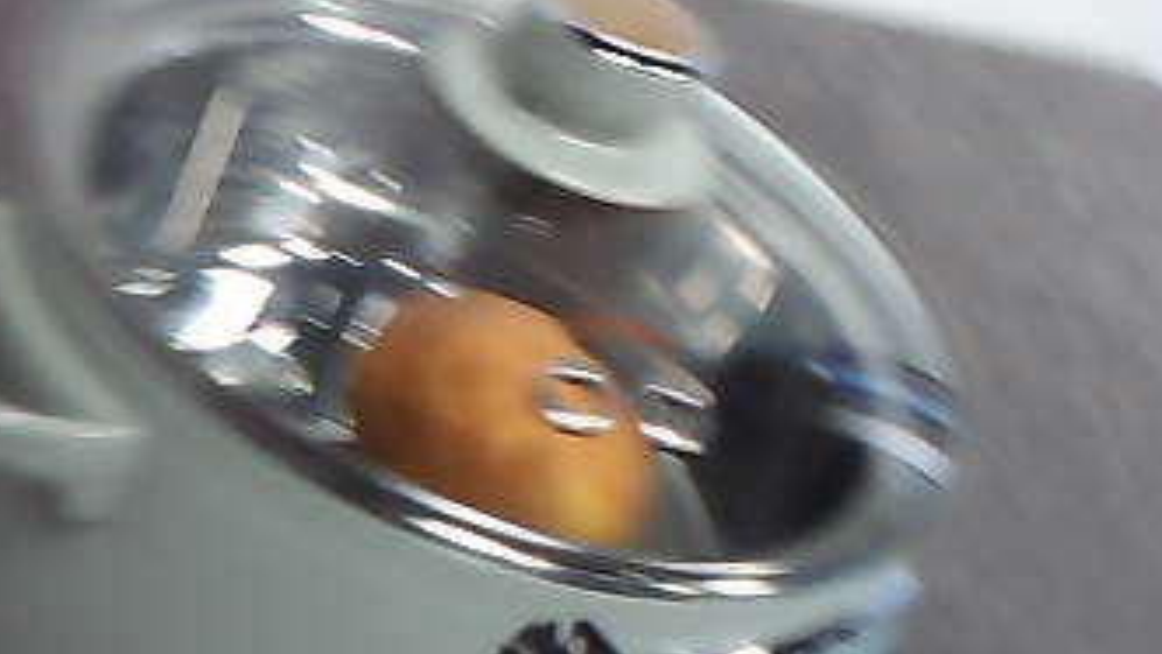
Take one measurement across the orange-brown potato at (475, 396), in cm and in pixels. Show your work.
Physical size ≈ 8.4 cm
Edge pixels: (361, 351), (657, 469)
Size in pixels = √((657 − 361)² + (469 − 351)²) = 319 px
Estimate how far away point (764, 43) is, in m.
0.919
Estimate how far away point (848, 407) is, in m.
0.425
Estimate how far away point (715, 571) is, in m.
0.303
